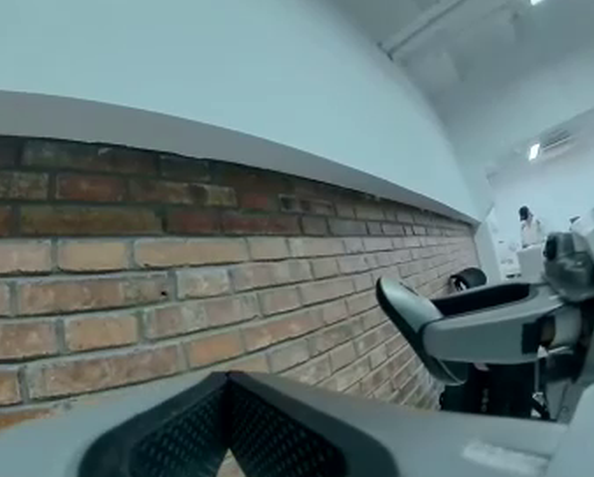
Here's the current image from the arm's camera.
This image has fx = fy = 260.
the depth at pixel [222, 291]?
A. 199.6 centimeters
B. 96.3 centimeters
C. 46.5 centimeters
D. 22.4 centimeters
C
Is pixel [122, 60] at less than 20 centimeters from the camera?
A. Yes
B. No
B
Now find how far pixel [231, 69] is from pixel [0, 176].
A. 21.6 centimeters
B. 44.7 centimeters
B
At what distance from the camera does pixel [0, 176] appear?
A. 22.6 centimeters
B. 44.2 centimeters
A
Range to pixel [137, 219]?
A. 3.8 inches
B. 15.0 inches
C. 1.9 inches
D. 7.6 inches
B
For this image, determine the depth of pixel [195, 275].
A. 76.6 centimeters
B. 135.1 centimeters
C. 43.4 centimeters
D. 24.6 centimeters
C
